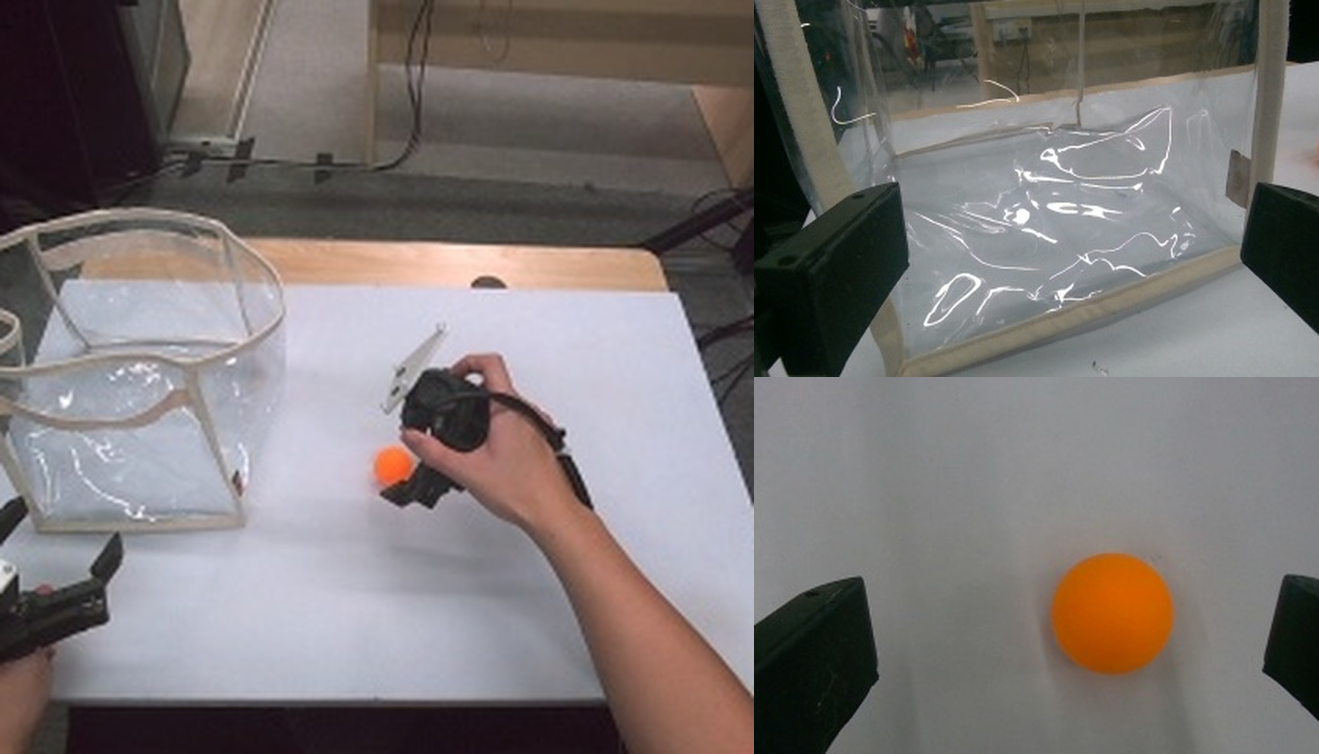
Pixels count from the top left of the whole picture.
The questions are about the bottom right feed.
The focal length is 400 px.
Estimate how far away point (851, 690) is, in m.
0.08
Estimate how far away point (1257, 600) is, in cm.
14.8
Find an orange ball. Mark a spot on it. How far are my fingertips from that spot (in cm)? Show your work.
Where the fingertips would meet: at (1072, 627), depth ≈ 11.2 cm
Orange ball: at (1114, 613), depth ≈ 11.9 cm
Forward = object depth - fingertip depth = 11.9 - 11.2 = 0.7 cm
Right of the fingertips ≈ 1.3 cm
Down from the fingertips ≈ -0.4 cm
Distance = sqrt(forward^2 + right^2 + down^2) = sqrt(0.7^2 + 1.3^2 + (-0.4)^2) = 1.5 cm
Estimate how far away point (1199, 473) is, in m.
0.16
